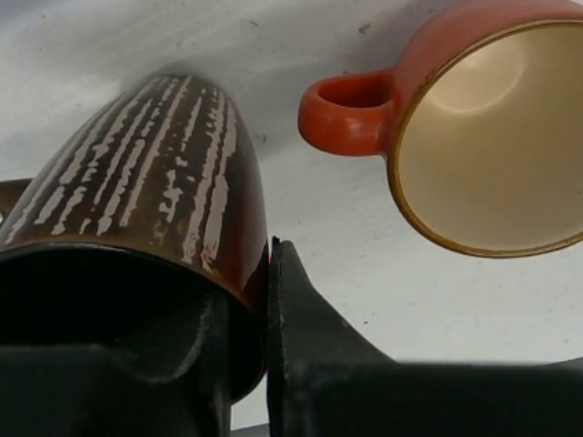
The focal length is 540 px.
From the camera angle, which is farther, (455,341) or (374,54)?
(455,341)

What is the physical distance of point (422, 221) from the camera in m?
0.136

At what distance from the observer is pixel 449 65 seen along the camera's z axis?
4.38 inches

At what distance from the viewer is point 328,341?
7.9 centimetres

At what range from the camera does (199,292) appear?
101 millimetres

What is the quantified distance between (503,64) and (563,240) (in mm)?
57

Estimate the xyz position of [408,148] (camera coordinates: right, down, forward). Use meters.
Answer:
(0.029, -0.017, 0.131)

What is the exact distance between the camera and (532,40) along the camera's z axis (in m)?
0.151

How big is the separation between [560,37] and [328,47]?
0.064 m

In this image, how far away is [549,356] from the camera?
259 mm

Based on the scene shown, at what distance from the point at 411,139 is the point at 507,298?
0.429ft

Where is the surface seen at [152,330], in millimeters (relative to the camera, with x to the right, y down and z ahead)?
(-22, 17, 86)

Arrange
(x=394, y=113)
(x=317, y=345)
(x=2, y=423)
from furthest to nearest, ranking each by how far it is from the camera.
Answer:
(x=394, y=113)
(x=317, y=345)
(x=2, y=423)

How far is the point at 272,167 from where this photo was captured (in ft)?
0.633

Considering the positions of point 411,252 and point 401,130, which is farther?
point 411,252

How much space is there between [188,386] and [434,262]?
164 millimetres

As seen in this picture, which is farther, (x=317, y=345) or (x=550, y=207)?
(x=550, y=207)

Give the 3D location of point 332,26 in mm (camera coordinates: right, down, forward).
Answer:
(13, -58, 159)

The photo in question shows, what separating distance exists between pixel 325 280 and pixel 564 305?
0.105 metres

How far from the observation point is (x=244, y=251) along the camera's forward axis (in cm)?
11.4

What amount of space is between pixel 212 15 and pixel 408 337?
0.549ft

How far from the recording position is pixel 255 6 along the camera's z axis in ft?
0.511

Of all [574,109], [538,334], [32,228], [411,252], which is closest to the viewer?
[32,228]
